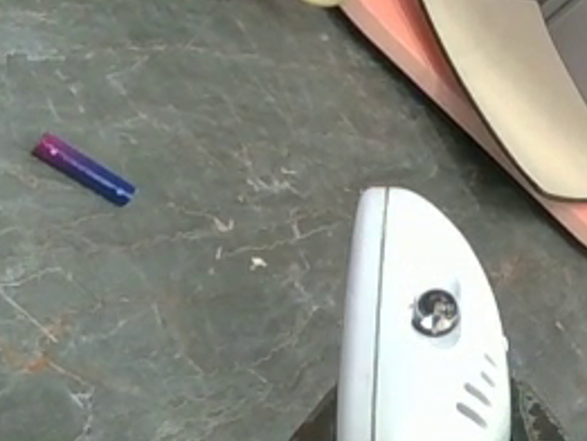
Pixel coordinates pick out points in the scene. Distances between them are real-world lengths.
| the point at 129,50 → the point at 3,129 length | 0.101 m |
| foreground pick, the point at 221,129 vs the point at 547,439 | the point at 547,439 |
| the point at 315,181 range from camera | 0.513 m |
| the point at 221,129 / the point at 354,327 distance | 0.390 m |
| the point at 129,50 camera depth | 0.471 m |
